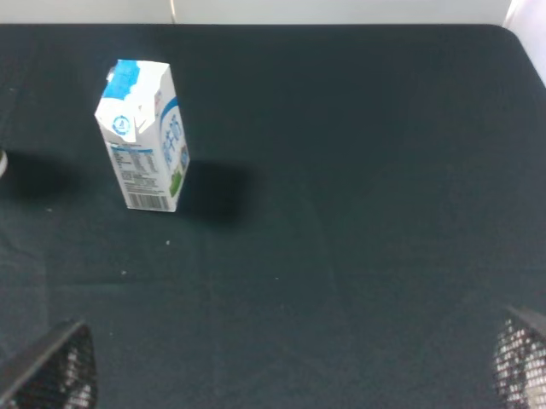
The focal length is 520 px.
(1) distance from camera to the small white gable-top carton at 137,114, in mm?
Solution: 376
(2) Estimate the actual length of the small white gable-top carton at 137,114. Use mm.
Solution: 125
